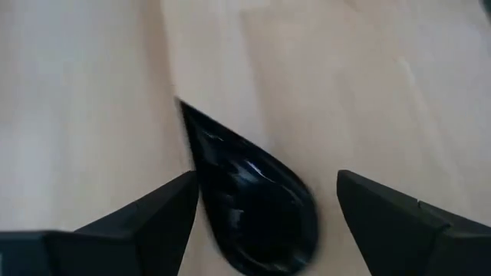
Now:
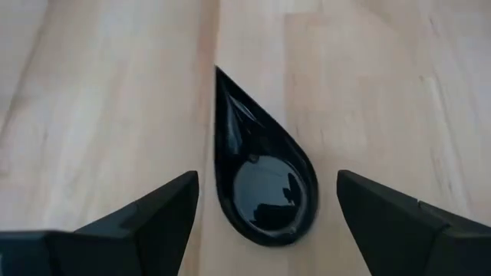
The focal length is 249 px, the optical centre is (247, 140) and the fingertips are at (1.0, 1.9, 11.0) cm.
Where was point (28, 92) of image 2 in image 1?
out of view
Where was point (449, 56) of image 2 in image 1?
[419, 35]
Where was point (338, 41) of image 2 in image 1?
[304, 35]
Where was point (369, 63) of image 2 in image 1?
[340, 55]
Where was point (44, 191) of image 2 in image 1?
out of view
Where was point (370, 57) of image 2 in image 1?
[340, 49]
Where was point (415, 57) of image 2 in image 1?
[385, 42]
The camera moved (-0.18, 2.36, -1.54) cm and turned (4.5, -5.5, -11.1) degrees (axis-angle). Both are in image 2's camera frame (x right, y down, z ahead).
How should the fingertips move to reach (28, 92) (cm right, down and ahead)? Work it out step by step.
In image 1: out of view, so can't triangulate
Depth by eye ≈ 17.2 cm
Right of the camera ≈ -15.3 cm
Down from the camera ≈ -3.4 cm
Offset = (right, down, depth) − fingertips = (-15.3, -3.4, 17.2) − (1.0, 1.9, 11.0) = (-16.3, -5.3, 6.2) cm
If I closed now, would that point be between the fingertips? no
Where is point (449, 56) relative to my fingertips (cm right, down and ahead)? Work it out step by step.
In image 1: (419, 35)
Lens distortion: small
Without the rotation = (419, 35) rotated by (-4.5, 5.5, 11.1) degrees = (468, 89)
Shift in y = 89 − 56 = 33 px
Pixels from centre = 89 − 140 = -51 px
Depth = (focal length × move down − pixels from centre × move ahead) ÷ shift = (249 × 2.36 − (-51) × (-1.54)) ÷ 33 = (587.64 − 78.54) ÷ 33 = 509.1 ÷ 33 = 15.4 cm
Right of the camera ≈ 12.7 cm
Down from the camera ≈ -5.3 cm
Offset = (right, down, depth) − fingertips = (12.7, -5.3, 15.4) − (1.0, 1.9, 11.0) = (11.7, -7.2, 4.4) cm
If I closed now, would that point be between the fingertips? no
